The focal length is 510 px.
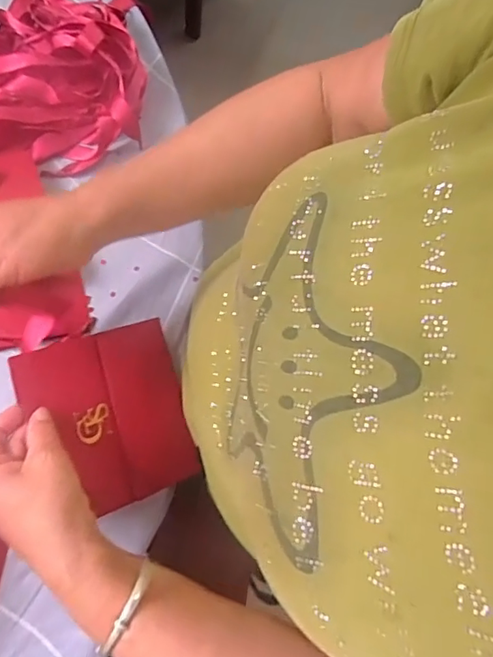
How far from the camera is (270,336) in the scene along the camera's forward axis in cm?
26.3

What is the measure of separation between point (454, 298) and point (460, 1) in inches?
5.94

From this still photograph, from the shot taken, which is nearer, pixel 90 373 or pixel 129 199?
pixel 129 199

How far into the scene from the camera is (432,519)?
0.211 meters

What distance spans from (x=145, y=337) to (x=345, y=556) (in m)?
0.273

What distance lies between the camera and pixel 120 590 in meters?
0.322

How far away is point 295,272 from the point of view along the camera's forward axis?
25.1cm

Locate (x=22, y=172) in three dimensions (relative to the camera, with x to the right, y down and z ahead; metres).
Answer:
(-0.228, -0.159, 0.470)

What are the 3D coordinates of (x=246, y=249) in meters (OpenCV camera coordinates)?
(-0.001, -0.045, 0.279)

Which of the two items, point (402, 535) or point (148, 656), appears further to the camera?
point (148, 656)

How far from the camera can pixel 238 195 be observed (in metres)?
0.359

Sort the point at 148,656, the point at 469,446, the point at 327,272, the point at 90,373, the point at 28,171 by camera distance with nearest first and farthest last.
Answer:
the point at 469,446
the point at 327,272
the point at 148,656
the point at 90,373
the point at 28,171

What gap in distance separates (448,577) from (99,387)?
29.3 cm

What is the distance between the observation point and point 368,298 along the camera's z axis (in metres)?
0.231

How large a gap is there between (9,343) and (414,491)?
1.219ft

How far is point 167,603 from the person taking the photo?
0.328 metres

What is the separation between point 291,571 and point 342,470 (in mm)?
51

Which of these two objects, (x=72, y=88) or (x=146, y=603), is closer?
(x=146, y=603)

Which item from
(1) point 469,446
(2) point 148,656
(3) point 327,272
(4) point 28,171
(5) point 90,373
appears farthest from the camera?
(4) point 28,171

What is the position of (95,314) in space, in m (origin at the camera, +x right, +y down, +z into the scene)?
(-0.147, -0.016, 0.477)

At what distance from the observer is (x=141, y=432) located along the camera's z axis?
416 mm

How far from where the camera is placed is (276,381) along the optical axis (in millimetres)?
259

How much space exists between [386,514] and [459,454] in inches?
1.50
